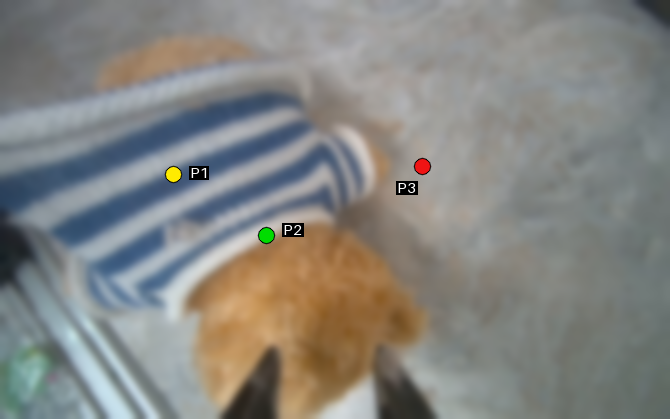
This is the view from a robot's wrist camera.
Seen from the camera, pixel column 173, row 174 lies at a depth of 9 cm.
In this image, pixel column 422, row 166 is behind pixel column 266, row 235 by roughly 11 cm.
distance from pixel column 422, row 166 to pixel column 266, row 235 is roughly 17 cm
